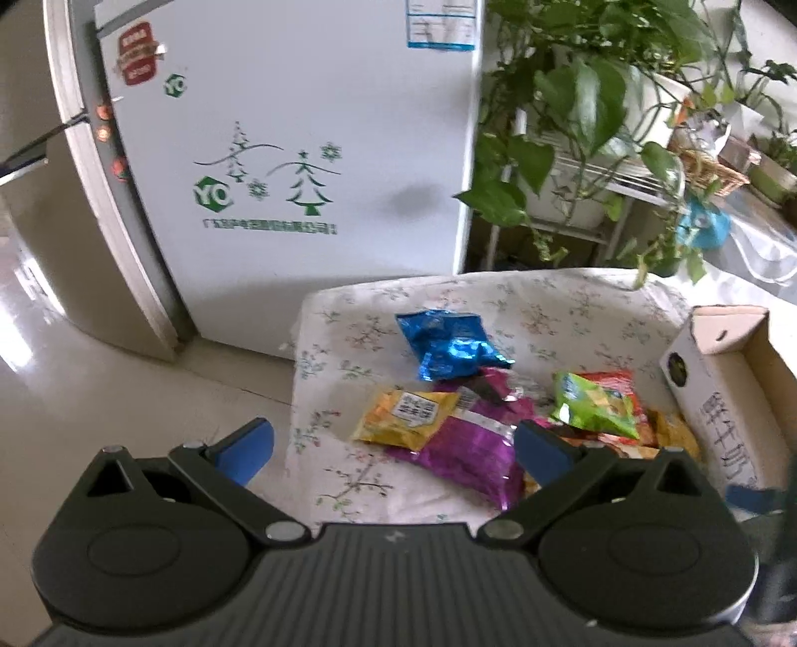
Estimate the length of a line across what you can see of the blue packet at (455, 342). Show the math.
Actual span: about 6.4 cm
Endpoints: (450, 311), (461, 377)
Apparent span = sqrt((461 - 450)^2 + (377 - 311)^2) = 67 px
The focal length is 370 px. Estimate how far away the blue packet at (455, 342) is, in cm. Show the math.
Distance = focal length * actual span / apparent span = 370 * 6.4 / 67 = 35.3 cm
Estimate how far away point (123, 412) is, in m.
0.641
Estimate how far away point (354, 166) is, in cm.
38.7
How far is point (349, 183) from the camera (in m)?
0.405
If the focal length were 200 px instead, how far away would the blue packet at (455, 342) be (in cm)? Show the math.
Distance = focal length * actual span / apparent span = 200 * 6.4 / 67 = 19.1 cm
